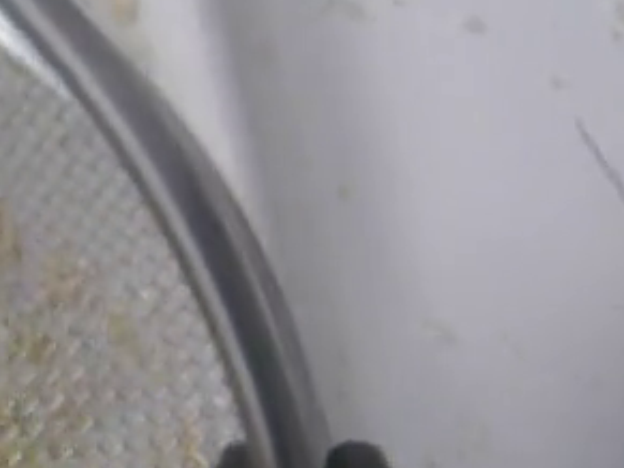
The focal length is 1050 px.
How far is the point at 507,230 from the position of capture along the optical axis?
19.6 cm

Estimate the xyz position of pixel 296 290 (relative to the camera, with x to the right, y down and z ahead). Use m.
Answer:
(-0.003, 0.011, 0.199)

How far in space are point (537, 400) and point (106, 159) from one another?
9.3cm

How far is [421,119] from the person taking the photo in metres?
0.200

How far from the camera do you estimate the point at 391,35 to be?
203 mm

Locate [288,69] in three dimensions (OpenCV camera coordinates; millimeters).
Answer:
(-5, -31, 205)

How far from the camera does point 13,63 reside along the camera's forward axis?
0.146m

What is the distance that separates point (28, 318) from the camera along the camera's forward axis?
146mm

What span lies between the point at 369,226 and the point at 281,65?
0.035 m

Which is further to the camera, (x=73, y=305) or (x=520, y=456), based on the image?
(x=520, y=456)

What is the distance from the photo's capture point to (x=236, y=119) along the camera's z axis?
197 mm

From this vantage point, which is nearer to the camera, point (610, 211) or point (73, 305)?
point (73, 305)

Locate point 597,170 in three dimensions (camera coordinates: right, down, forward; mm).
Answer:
(52, -11, 195)

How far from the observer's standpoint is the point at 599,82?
197 millimetres

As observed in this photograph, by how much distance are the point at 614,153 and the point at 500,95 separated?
2.3 cm

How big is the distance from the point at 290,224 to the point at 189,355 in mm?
63

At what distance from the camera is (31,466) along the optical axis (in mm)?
143

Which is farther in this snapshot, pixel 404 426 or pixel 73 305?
pixel 404 426

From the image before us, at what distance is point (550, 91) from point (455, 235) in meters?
0.031

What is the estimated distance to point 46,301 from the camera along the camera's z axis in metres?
0.146

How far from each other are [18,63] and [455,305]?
0.299 ft
